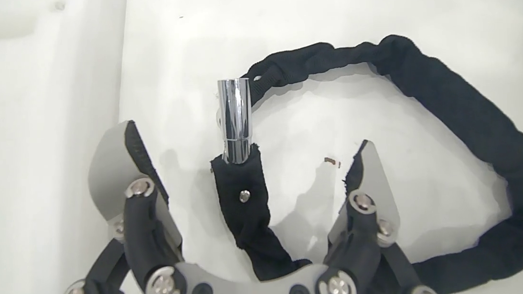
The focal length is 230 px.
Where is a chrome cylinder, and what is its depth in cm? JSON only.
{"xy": [234, 116], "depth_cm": 12.6}
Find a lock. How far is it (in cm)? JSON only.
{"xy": [486, 126], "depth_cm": 14.0}
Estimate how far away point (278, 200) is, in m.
0.15
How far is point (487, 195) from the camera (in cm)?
14.9
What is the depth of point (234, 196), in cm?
13.1
